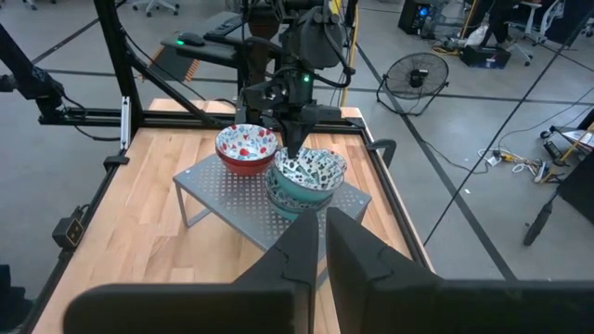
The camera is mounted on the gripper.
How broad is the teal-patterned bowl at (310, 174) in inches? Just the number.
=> 4.6
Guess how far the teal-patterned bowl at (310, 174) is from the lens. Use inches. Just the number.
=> 20.5
